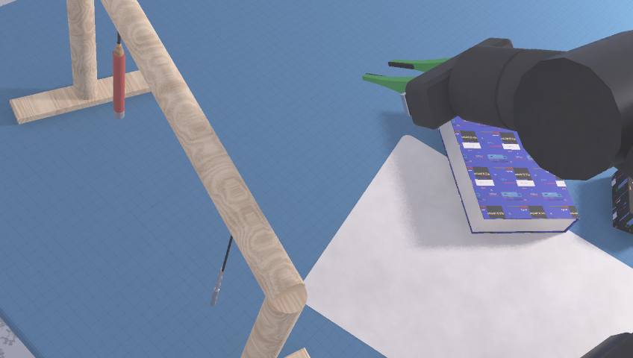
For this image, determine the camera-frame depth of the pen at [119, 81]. Roughly 609 mm from the viewpoint.
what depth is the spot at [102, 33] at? About 828 mm.
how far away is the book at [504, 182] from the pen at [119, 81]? 465 mm
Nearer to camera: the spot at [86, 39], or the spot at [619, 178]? The spot at [86, 39], it seems.
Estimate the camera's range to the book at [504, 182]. 798 mm, roughly.
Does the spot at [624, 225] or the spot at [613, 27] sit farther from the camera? the spot at [613, 27]
